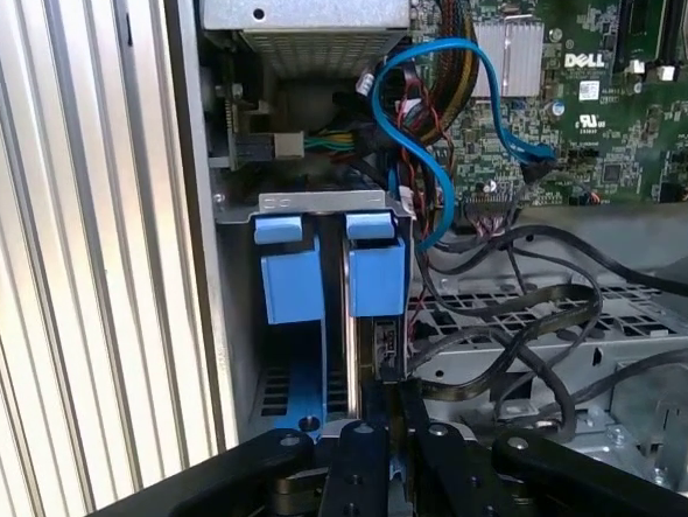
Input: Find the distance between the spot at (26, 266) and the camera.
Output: around 306 mm
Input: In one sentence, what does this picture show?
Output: It shows the inside of an open desktop computer, with a green circuit board, blue drive holders and tangled cables, and a black gripper reaching in from the bottom.
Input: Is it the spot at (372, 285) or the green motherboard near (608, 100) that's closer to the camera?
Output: the spot at (372, 285)
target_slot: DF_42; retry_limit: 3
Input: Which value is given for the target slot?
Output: DF_42
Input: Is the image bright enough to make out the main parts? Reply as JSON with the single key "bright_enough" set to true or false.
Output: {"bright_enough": true}
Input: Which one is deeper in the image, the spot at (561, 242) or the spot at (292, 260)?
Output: the spot at (561, 242)
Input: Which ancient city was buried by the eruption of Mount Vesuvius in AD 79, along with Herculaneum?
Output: Pompeii
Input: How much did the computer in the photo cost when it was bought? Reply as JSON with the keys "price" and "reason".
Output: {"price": null, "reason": "A purchase price can't be told from the photo."}
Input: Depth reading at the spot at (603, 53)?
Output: around 288 mm
